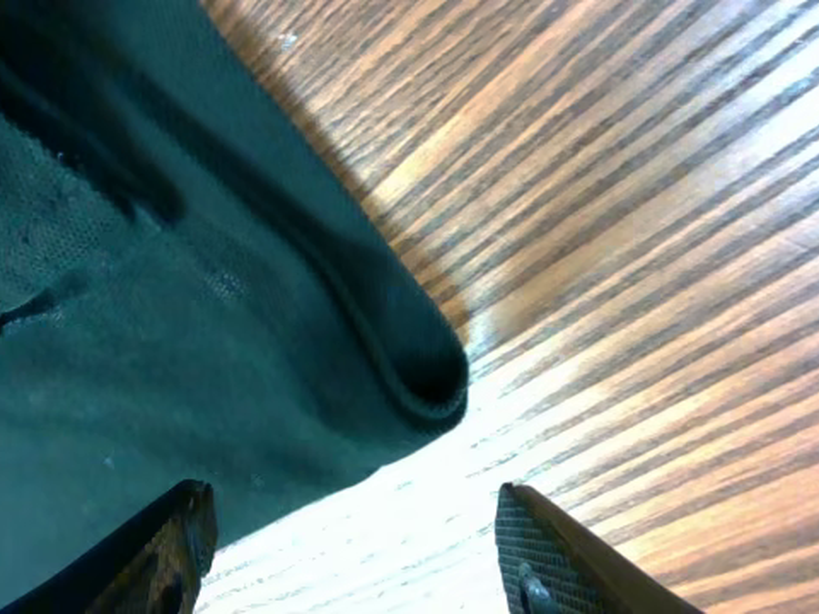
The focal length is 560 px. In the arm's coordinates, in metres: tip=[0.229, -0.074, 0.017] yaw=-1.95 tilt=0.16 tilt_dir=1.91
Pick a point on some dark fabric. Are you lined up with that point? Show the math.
Dark fabric: pixel (127, 316)
Going straight down, the gripper lands at: (368, 417)
Offset right in the picture ≈ -0.049 m
Offset up in the picture ≈ 0.020 m
Picture right, in the arm's axes = (cos(yaw), sin(yaw)) = (cos(-1.95), sin(-1.95)) = (-0.370, -0.929)
Picture up, in the arm's axes = (-sin(yaw), cos(yaw)) = (0.929, -0.370)
Move = offset right · picture right + offset up · picture up = -0.049 · (-0.370, -0.929) + 0.020 · (0.929, -0.370) = (0.037, 0.038) m
Target = tip + move = (0.229, -0.074) + (0.037, 0.038) = (0.266, -0.036) m
Distance to move = √(0.037² + 0.038²) = 0.053 m
Lined up (within 0.02 m)? 0.053 ≥ 0.02, so no
